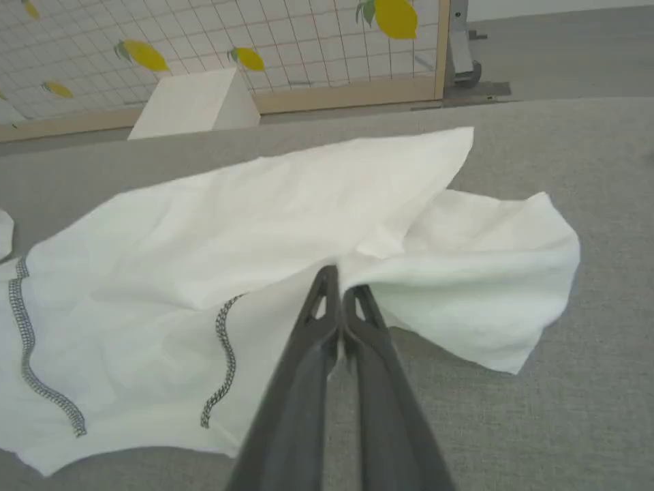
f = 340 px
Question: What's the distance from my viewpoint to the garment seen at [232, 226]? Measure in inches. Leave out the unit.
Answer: 9.0

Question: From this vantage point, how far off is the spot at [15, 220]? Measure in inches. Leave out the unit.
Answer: 13.5

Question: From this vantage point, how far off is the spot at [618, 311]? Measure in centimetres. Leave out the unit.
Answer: 19.2

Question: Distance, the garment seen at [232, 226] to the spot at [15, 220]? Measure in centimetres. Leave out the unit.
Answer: 28.8

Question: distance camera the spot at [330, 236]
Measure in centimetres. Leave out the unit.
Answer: 20.6

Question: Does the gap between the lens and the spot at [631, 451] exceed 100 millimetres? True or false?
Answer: true

